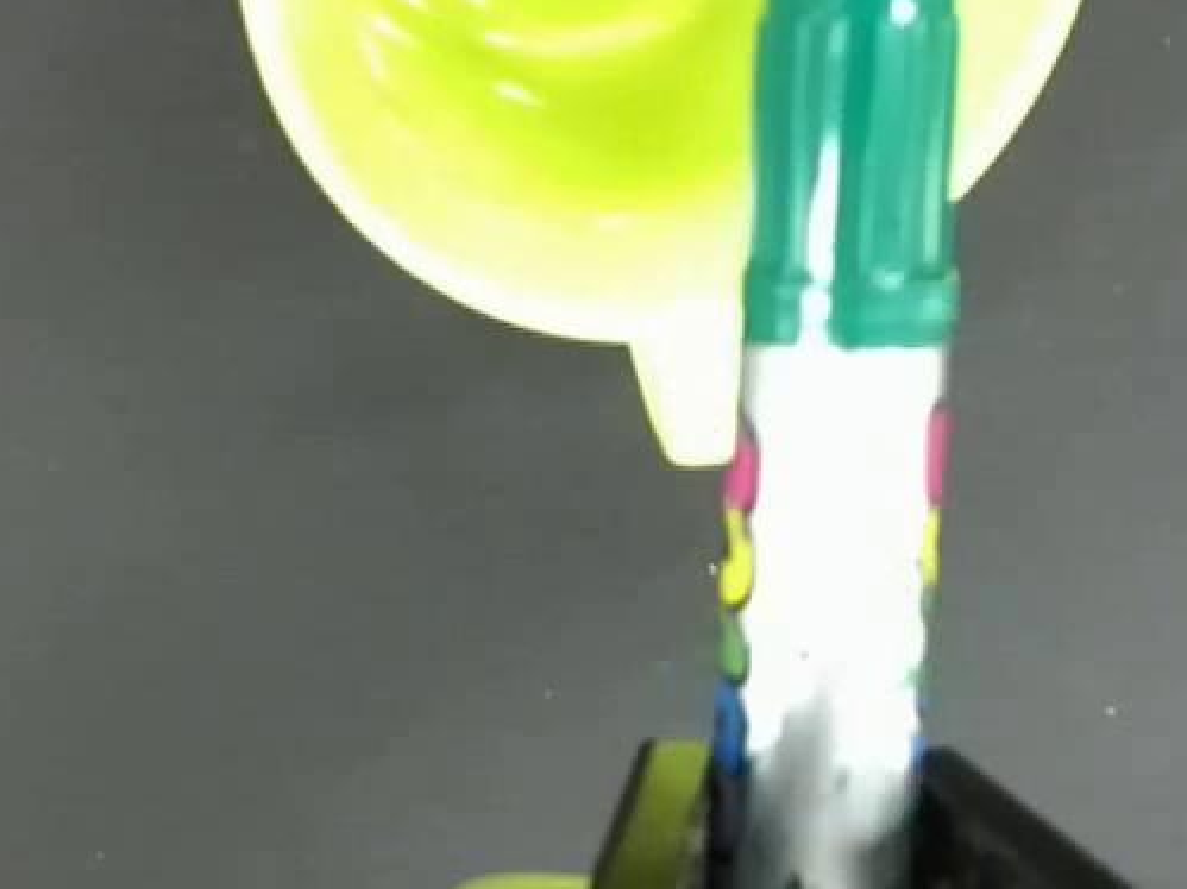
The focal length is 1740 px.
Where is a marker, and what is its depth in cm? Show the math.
Location: (850, 293)
Edges: (726, 545), (935, 560)
Span in the image = √((935 − 726)² + (560 − 545)²) = 210 px
True span ≈ 1.8 cm
Distance = focal length × true span / span in the image = 1740 × 1.8 / 210 = 14.9 cm
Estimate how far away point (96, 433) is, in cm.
30.3
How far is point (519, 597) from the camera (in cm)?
33.1
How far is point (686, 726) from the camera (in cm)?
35.3
